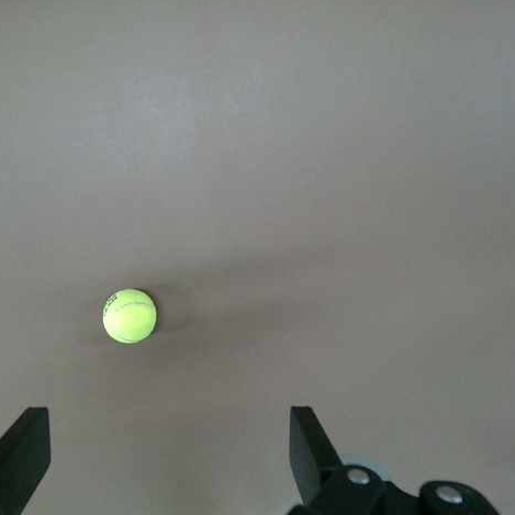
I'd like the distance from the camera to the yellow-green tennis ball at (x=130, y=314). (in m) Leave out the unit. 0.499
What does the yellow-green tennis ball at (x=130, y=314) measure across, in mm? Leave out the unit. 63
